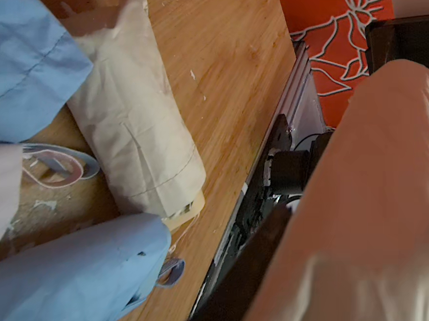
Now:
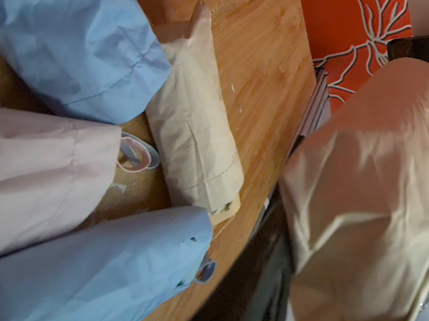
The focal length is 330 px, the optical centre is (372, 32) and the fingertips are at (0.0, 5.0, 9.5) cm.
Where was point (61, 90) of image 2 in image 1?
out of view
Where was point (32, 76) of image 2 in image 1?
out of view
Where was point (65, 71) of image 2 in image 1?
out of view
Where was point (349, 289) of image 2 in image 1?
out of view
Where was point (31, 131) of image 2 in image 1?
out of view
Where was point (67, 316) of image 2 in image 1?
out of view
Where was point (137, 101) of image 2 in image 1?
[40, 112]
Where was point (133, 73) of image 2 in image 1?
[29, 79]
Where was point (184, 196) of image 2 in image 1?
[132, 203]
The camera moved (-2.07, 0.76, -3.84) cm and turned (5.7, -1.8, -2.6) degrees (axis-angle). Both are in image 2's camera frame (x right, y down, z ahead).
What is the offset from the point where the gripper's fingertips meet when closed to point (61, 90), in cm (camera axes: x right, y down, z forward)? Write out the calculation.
In image 1: out of view, so can't triangulate
Estimated depth: about 18.8 cm
Right of the camera: about -17.8 cm
Down from the camera: about 3.1 cm
From the fingertips = (right, down, depth) - fingertips = (-17.8, 3.1, 18.8) - (0.0, 5.0, 9.5) = (-17.8, -1.9, 9.3) cm
Between the fingers? no
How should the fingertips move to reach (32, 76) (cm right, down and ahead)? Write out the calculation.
In image 1: out of view, so can't triangulate
Estimated depth: about 18.1 cm
Right of the camera = (x - centre x) * depth / focal length = (32 - 372) * 18.1 / 330 = -18.6 cm
Down from the camera = (y - centre y) * depth / focal length = (76 - 32) * 18.1 / 330 = 2.4 cm
From the fingertips = (right, down, depth) - fingertips = (-18.6, 2.4, 18.1) - (0.0, 5.0, 9.5) = (-18.6, -2.6, 8.6) cm
Between the fingers? no
